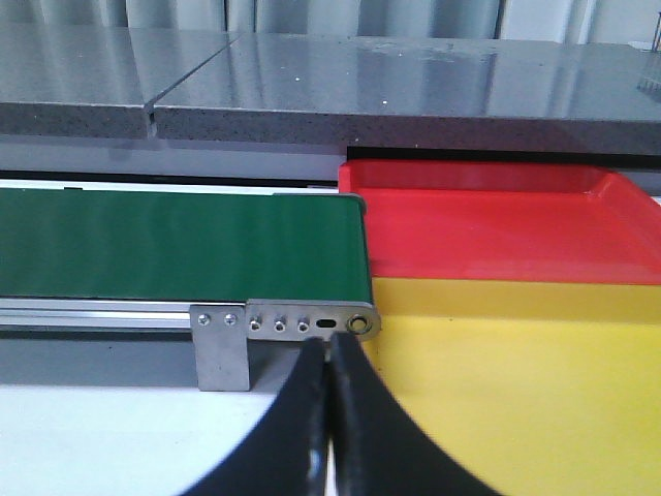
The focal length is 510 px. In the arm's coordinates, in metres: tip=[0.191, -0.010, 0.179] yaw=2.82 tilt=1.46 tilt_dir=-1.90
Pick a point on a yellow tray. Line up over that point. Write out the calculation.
Yellow tray: at (531, 379)
Going straight down, the gripper lands: below the picture
Offset right in the picture ≈ 0.132 m
Offset up in the picture ≈ 0.174 m
Picture right, in the arm's axes = (cos(yaw), sin(yaw)) = (cos(2.82), sin(2.82)) = (-0.949, 0.316)
Picture up, in the arm's axes = (-sin(yaw), cos(yaw)) = (-0.316, -0.949)
Move = offset right * picture right + offset up * picture up = 0.132 * (-0.949, 0.316) + 0.174 * (-0.316, -0.949) = (-0.180, -0.123) m
New position = tip + move = (0.191, -0.010) + (-0.180, -0.123) = (0.011, -0.133) m
Length of the move = sqrt((-0.180)^2 + (-0.123)^2) = 0.218 m
Lined up to begin with (within 0.02 m)? 0.218 >= 0.02, so no
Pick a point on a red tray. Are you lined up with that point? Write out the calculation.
Red tray: at (444, 219)
Going straight down, the gripper lands: below the picture
Offset right in the picture ≈ 0.120 m
Offset up in the picture ≈ 0.405 m
Picture right, in the arm's axes = (cos(yaw), sin(yaw)) = (cos(2.82), sin(2.82)) = (-0.949, 0.316)
Picture up, in the arm's axes = (-sin(yaw), cos(yaw)) = (-0.316, -0.949)
Move = offset right * picture right + offset up * picture up = 0.120 * (-0.949, 0.316) + 0.405 * (-0.316, -0.949) = (-0.242, -0.346) m
New position = tip + move = (0.191, -0.010) + (-0.242, -0.346) = (-0.051, -0.356) m
Length of the move = sqrt((-0.242)^2 + (-0.346)^2) = 0.422 m
Lined up (within 0.02 m)? 0.422 >= 0.02, so no
